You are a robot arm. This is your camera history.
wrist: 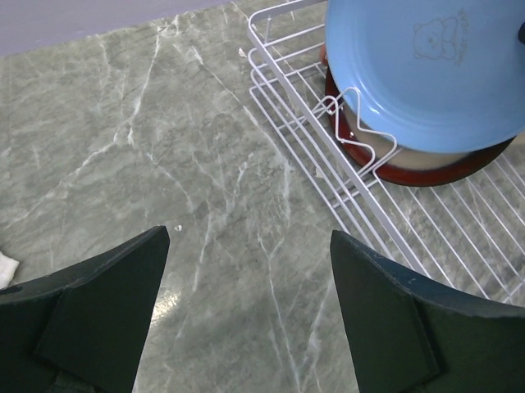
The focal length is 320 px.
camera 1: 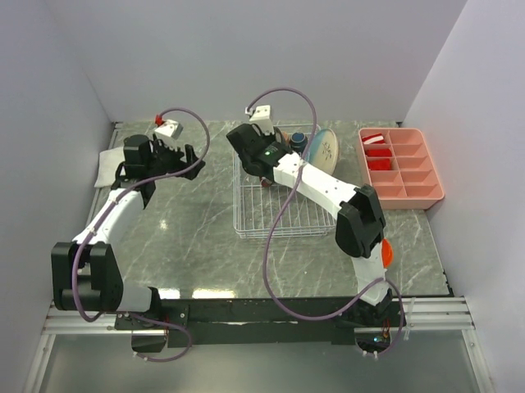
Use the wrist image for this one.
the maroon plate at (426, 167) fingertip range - 27.3 centimetres.
